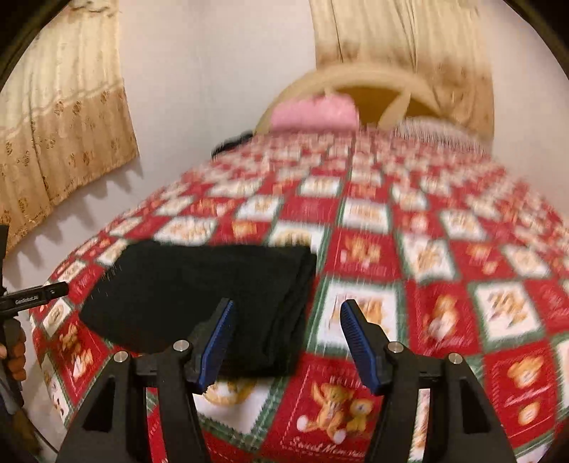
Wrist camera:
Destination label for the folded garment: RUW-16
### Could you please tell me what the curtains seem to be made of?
They seem to be made of fabric.

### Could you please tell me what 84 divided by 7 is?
84 divided by 7 is 12.

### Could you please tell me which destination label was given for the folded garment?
RUW-16

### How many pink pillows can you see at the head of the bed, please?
One pink pillow.

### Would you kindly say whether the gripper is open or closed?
It is open.

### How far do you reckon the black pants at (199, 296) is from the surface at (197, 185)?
0.490 m

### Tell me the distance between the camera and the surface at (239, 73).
1.484 m

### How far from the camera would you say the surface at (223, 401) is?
0.133 m

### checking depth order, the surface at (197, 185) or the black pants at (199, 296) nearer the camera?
The black pants at (199, 296)

